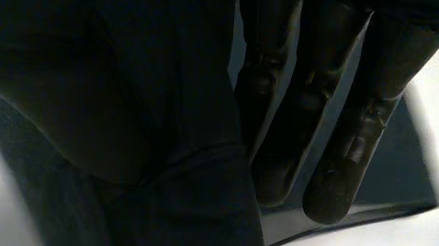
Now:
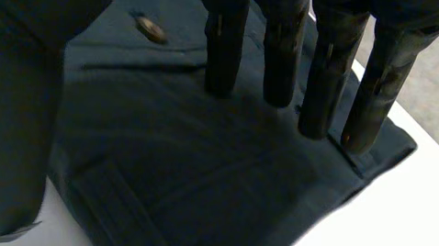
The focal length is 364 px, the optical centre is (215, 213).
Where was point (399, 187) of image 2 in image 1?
out of view
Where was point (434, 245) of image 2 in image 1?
out of view
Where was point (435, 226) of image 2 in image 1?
out of view
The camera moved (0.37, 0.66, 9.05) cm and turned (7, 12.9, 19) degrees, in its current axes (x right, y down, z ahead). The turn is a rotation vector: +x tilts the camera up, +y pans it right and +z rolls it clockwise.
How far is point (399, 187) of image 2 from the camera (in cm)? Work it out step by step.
Match in image 1: out of view, so can't triangulate
Depth by eye ≈ 33.7 cm
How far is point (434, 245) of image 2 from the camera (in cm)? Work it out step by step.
Match in image 1: out of view, so can't triangulate
Depth by eye ≈ 30.4 cm
